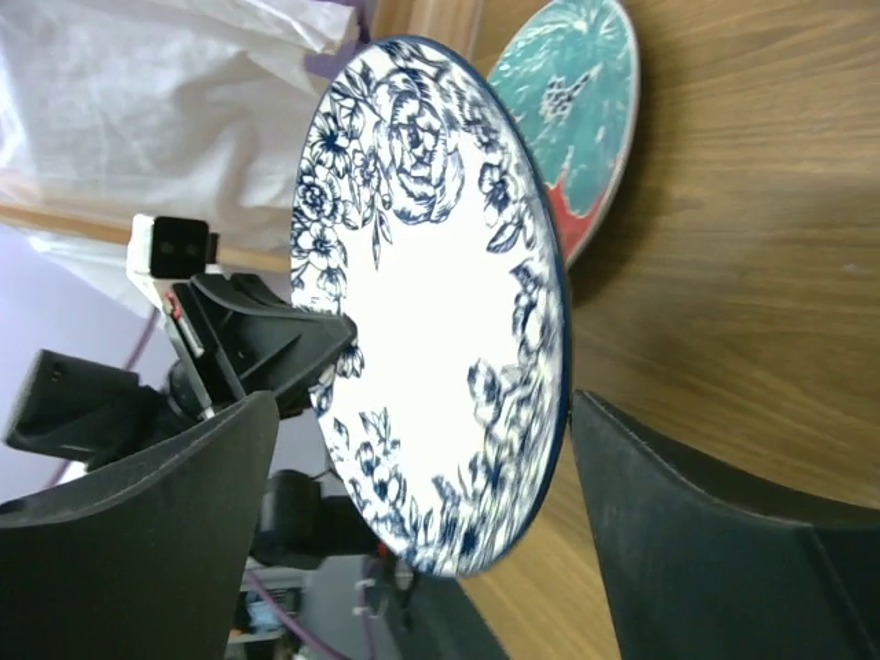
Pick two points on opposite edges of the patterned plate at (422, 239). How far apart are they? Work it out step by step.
Physical size ~ 19.5 cm
Edges: (381, 42), (483, 568)
Size in the image = sqrt((483 - 381)**2 + (568 - 42)**2) = 536 px
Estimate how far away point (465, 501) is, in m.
0.22
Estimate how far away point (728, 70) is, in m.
0.27
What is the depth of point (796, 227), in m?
0.23
